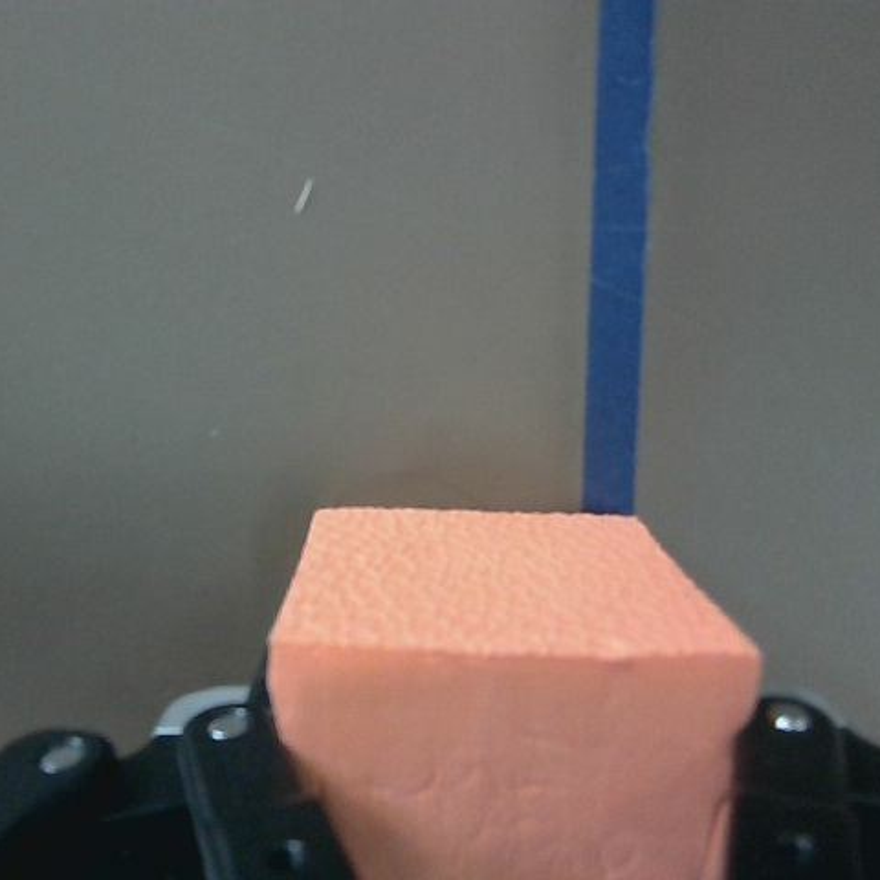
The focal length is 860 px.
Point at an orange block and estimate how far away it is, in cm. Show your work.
Location: (510, 695)
Edge pixels: (270, 693), (756, 693)
Apparent span = 756 - 270 = 486 px
Actual span ≈ 5.8 cm
Distance from the camera = focal length · actual span / apparent span = 860 · 5.8 / 486 = 10.3 cm
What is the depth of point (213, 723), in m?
0.108
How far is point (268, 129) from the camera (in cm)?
14.9
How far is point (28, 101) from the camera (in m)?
0.147
